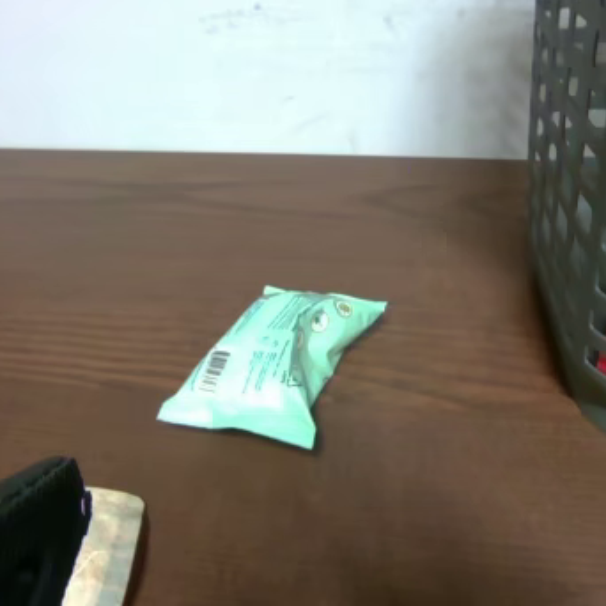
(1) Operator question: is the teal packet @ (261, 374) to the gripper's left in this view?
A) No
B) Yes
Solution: B
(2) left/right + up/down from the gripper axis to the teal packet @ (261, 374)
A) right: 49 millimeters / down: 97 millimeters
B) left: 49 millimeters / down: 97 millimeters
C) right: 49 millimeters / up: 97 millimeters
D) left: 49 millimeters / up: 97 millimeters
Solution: B
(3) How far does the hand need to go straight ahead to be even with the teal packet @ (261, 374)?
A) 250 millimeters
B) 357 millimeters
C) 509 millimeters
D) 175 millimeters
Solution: D
